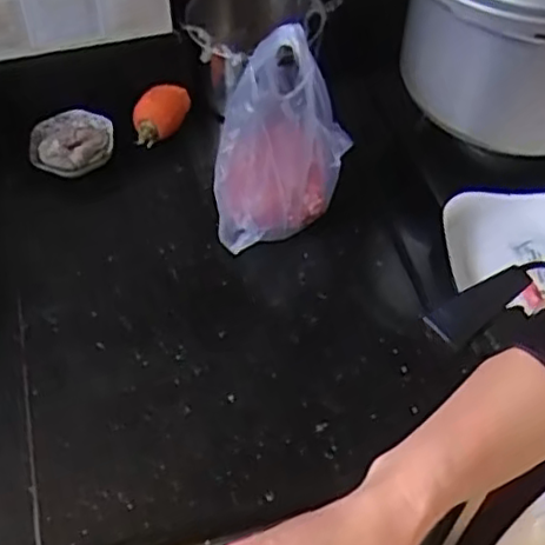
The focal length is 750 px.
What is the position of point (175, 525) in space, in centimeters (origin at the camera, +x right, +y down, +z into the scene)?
(-7.8, 20.3, 61.2)

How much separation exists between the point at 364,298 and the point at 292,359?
0.10m

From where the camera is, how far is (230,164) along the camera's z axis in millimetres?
721

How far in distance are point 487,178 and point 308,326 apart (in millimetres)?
249

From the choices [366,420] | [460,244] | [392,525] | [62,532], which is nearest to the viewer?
[392,525]

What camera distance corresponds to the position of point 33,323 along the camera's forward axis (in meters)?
0.71

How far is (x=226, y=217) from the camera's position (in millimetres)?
766

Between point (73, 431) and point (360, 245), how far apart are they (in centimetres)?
33.7

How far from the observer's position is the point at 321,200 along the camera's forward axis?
29.93 inches

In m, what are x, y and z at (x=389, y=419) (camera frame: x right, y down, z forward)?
(0.102, 0.128, 0.663)

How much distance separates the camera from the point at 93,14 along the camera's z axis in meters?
0.77

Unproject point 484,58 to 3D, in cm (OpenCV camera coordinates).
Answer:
(20.4, -20.6, 72.0)

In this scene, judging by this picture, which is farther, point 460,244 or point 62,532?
point 460,244

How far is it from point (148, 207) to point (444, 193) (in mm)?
310

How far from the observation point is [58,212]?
0.81m

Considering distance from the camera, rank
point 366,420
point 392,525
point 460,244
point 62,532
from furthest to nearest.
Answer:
point 460,244 > point 366,420 > point 62,532 > point 392,525

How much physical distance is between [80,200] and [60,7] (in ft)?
0.66

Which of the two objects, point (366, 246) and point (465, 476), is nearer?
point (465, 476)

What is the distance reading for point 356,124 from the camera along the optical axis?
897 millimetres

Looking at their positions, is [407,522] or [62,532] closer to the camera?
[407,522]

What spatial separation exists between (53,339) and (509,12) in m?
0.50

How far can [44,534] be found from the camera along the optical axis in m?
0.60

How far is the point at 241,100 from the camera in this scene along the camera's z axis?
683mm
